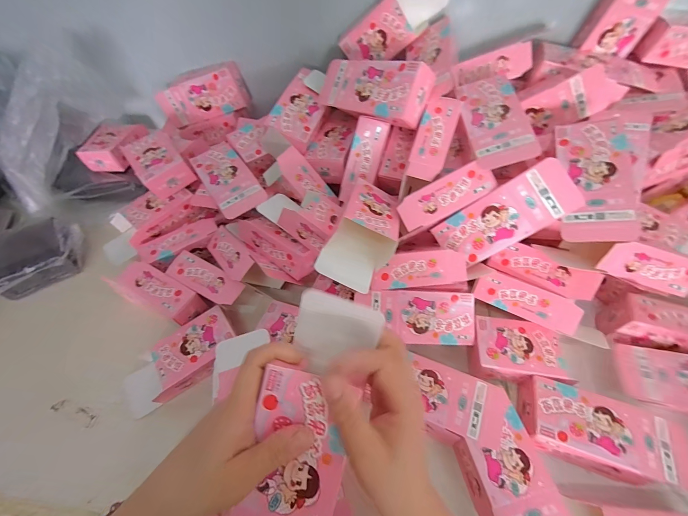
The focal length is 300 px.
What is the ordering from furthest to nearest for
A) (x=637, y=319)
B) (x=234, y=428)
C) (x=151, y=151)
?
1. (x=151, y=151)
2. (x=637, y=319)
3. (x=234, y=428)

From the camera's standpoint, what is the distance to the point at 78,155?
57.4cm

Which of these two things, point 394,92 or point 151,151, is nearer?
point 394,92

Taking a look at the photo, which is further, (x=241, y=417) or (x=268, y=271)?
(x=268, y=271)

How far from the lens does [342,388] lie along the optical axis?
0.20m

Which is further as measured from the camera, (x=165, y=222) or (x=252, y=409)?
(x=165, y=222)

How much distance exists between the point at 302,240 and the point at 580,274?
356 millimetres

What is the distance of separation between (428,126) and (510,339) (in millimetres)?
308

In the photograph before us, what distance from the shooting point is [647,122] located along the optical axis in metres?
0.41

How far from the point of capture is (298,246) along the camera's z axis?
0.42 m

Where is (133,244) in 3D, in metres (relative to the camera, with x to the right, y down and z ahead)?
(-0.343, -0.022, 0.489)

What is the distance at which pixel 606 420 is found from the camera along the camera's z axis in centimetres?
34.5

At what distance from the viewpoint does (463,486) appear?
0.35 m

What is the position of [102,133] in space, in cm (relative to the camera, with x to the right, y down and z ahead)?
(-48.9, -25.1, 60.7)

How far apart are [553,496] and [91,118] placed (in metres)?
0.90

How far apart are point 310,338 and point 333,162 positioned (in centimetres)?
30.2

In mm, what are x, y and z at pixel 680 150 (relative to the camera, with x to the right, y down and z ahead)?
(498, -159, 446)

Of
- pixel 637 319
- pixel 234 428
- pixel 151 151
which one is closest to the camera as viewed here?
pixel 234 428

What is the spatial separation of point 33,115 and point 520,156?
2.381 feet

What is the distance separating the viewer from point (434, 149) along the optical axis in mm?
403

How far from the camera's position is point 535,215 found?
1.212ft

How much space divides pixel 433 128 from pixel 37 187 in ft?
2.29

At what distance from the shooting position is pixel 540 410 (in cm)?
35.2
